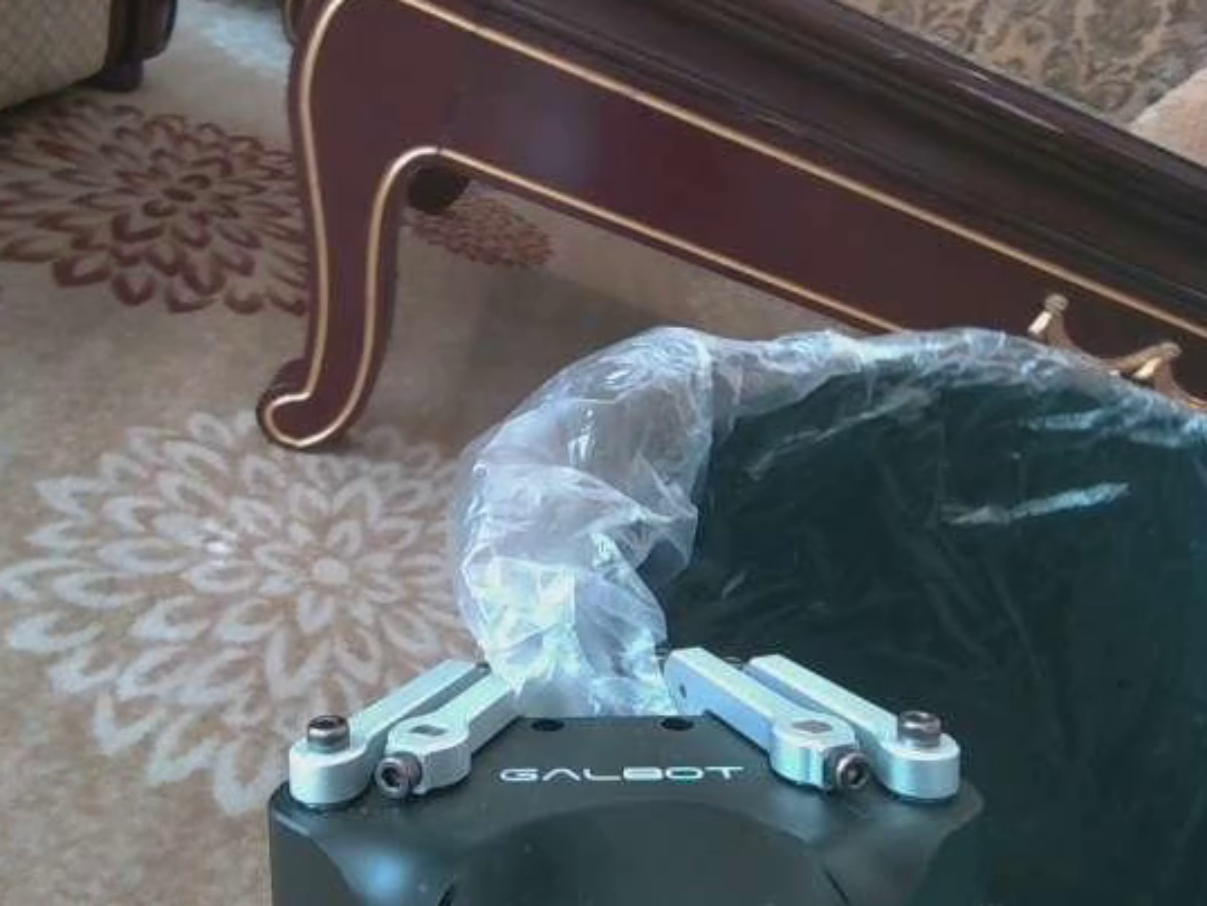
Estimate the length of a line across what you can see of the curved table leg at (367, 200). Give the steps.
Physical span ≈ 35.7 cm
Edge pixels: (344, 430), (388, 4)
Span in pixels = sqrt((388 - 344)^2 + (430 - 4)^2) = 428 px
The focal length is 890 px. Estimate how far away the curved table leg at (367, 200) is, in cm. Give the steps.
Distance from the camera = focal length * physical span / span in pixels = 890 * 35.7 / 428 = 74.2 cm
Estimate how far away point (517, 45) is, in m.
0.620
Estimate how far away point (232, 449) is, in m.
0.788
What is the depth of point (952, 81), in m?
0.590
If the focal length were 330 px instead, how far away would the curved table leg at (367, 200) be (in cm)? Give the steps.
Distance from the camera = focal length * physical span / span in pixels = 330 * 35.7 / 428 = 27.5 cm
